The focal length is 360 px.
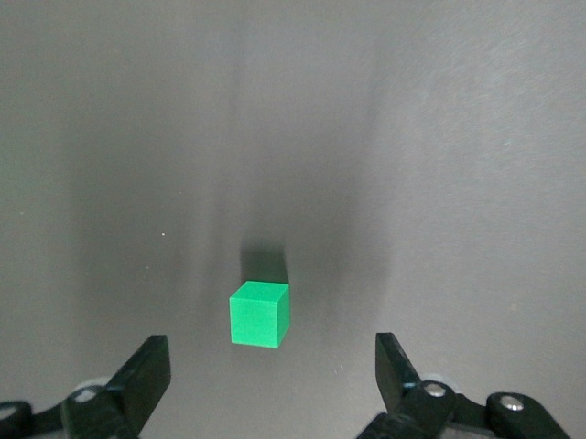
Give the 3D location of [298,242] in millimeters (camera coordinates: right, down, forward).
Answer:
(2, 14, 266)

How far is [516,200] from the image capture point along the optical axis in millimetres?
227

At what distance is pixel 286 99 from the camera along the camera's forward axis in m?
0.25

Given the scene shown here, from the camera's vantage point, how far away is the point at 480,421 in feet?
0.32

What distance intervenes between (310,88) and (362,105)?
3.7cm

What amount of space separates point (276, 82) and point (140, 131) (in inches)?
4.53

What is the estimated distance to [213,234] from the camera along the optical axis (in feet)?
0.92

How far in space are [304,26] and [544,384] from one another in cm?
29.6

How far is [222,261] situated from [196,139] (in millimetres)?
96

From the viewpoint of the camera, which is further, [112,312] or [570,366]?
[112,312]

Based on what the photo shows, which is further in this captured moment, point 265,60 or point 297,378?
point 297,378

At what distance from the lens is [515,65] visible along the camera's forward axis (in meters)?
0.21

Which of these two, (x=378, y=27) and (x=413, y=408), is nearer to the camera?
(x=413, y=408)

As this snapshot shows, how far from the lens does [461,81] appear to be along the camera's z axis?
0.22 metres

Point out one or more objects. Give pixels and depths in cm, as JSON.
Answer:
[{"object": "green cube", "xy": [258, 314], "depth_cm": 24.6}]

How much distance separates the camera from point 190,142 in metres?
0.27

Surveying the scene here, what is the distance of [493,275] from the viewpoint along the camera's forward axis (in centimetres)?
23.9

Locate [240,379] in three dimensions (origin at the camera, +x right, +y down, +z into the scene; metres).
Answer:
(-0.047, 0.133, 0.301)
